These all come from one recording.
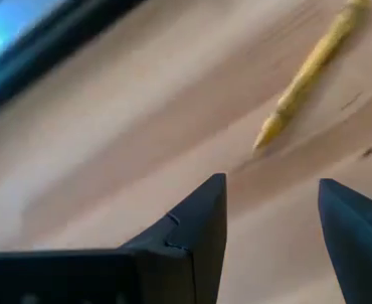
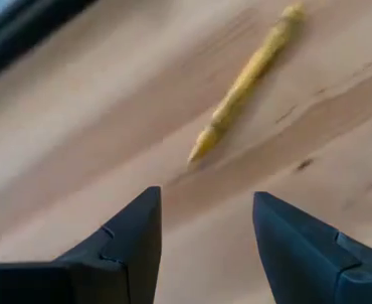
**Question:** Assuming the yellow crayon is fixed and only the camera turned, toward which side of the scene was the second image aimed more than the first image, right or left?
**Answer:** right

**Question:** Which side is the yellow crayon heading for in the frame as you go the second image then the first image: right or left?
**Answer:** right

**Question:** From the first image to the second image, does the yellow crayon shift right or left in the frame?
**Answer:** left

